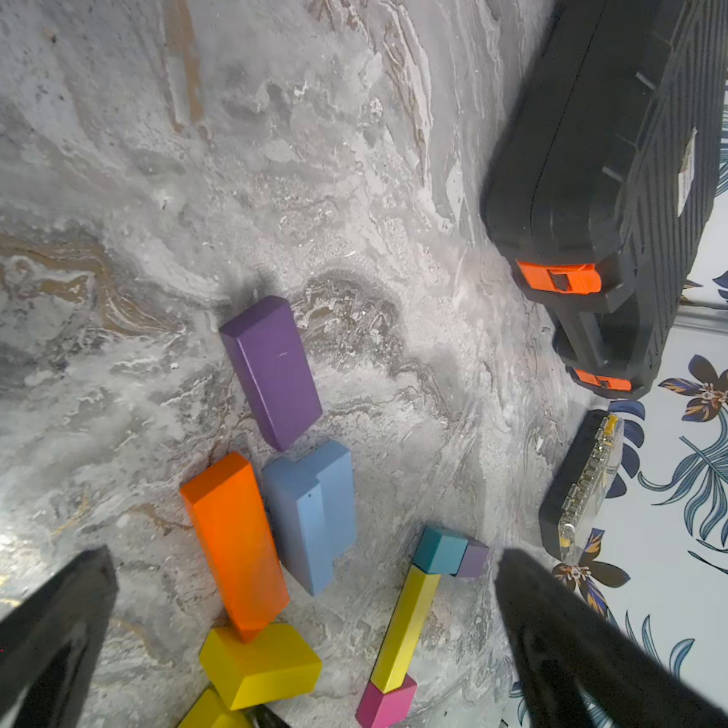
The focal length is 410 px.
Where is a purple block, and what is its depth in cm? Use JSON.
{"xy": [262, 342], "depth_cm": 16.5}
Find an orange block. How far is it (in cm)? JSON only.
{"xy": [222, 496], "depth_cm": 16.8}
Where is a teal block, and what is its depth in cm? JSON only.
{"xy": [441, 549], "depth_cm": 32.3}
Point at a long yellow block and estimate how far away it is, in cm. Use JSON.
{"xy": [417, 597], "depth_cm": 31.6}
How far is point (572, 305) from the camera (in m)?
0.316
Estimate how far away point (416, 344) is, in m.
0.268
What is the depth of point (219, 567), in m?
0.176
